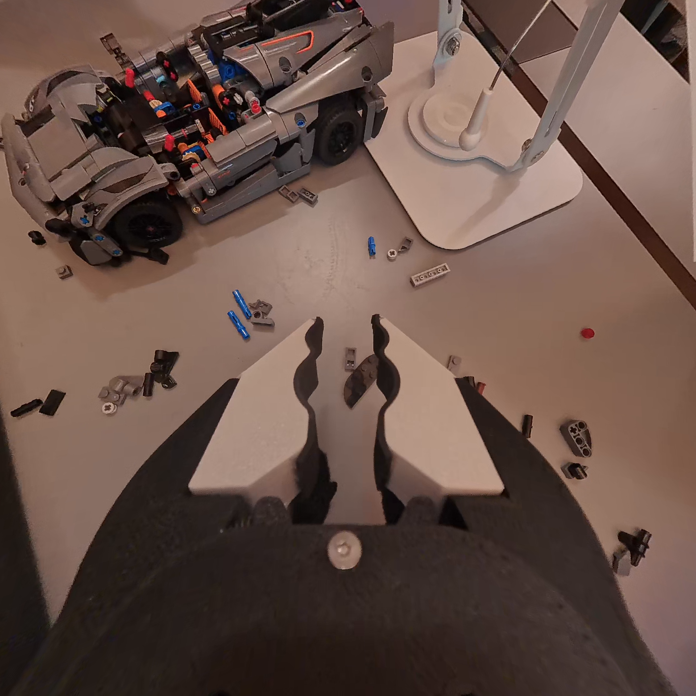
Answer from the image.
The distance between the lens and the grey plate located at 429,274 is 0.23 m.
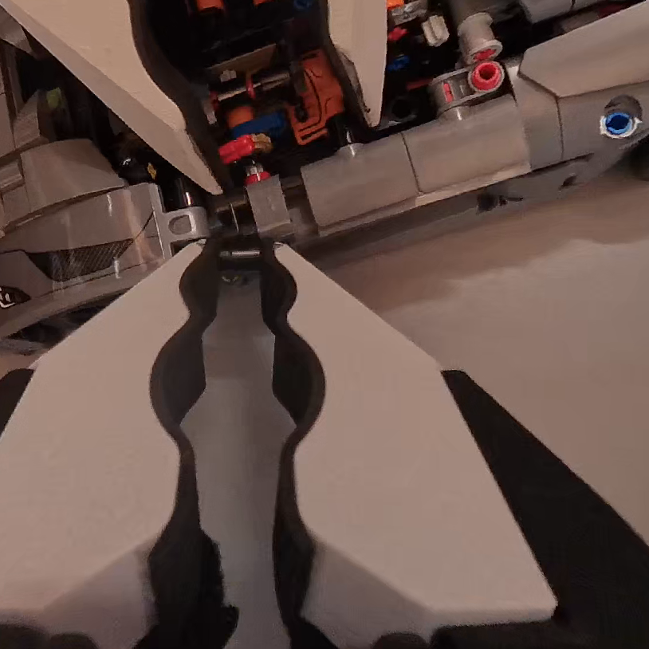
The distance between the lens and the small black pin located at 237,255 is 0.14 m.
